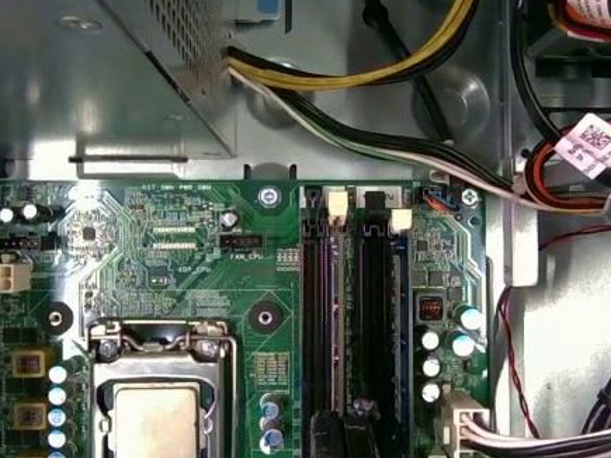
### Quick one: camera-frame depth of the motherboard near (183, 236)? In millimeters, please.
The motherboard near (183, 236) sits about 201mm away.

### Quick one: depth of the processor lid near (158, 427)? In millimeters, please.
The processor lid near (158, 427) sits about 195mm away.

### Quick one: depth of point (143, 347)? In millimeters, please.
Point (143, 347) sits about 197mm away.

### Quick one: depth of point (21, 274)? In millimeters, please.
Point (21, 274) sits about 194mm away.

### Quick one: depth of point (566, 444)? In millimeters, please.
Point (566, 444) sits about 156mm away.

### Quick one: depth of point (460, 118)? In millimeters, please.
Point (460, 118) sits about 212mm away.

